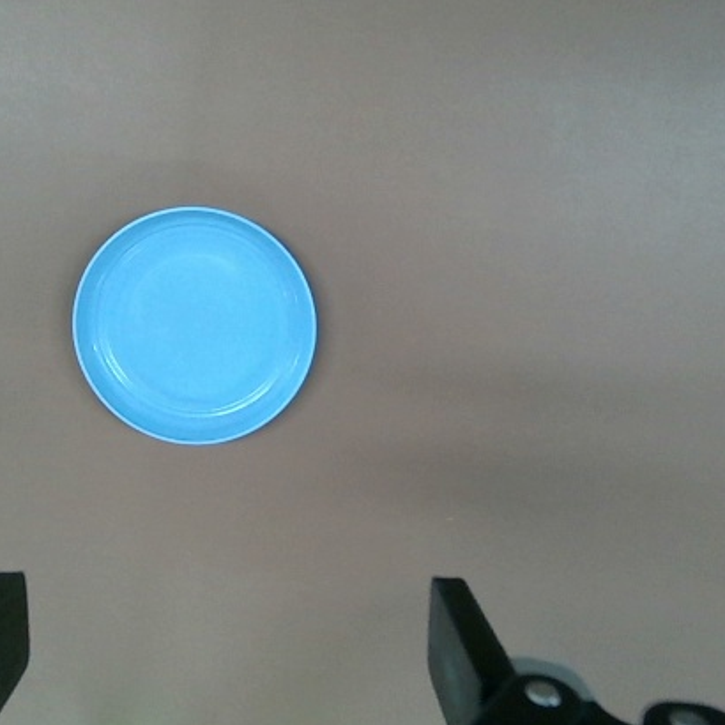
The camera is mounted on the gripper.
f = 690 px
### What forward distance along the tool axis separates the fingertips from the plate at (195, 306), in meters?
Approximately 0.416 meters.

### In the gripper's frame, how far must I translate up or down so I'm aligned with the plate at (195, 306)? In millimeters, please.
Move 40 millimeters up.

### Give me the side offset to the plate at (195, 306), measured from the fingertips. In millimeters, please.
Should be 56 millimeters to the left.

